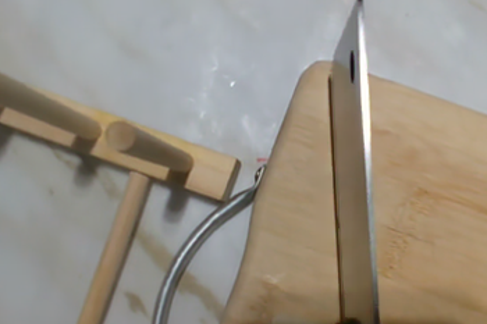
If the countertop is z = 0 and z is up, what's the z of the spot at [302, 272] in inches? 0.7 inches
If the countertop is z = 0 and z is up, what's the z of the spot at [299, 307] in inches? 0.7 inches
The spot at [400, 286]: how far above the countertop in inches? 0.7 inches
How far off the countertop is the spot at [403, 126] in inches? 0.8 inches
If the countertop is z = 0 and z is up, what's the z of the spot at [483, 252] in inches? 0.7 inches
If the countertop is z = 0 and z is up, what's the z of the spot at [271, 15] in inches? 0.0 inches
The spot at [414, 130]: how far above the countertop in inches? 0.8 inches
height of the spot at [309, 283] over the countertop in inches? 0.7 inches
